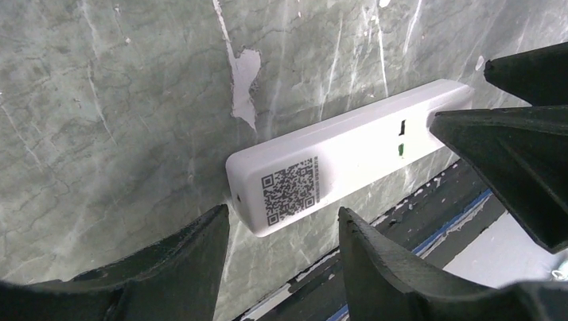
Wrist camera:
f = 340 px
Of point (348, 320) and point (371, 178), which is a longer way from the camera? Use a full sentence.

Of point (348, 320) and point (371, 178), the camera is farther from point (348, 320).

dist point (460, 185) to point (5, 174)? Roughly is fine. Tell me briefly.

Point (460, 185) and point (5, 174) sit about 29 centimetres from each other.

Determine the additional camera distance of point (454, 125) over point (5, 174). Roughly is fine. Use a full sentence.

The depth offset of point (454, 125) relative to point (5, 174) is 6 centimetres.

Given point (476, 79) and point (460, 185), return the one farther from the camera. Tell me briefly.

For point (476, 79) versus point (460, 185), the deeper object is point (460, 185).

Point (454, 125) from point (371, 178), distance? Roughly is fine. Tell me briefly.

distance from point (454, 125) to point (371, 178) is roughly 5 centimetres

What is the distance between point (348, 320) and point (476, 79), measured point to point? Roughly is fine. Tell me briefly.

The 3D distance between point (348, 320) and point (476, 79) comes to 20 centimetres.

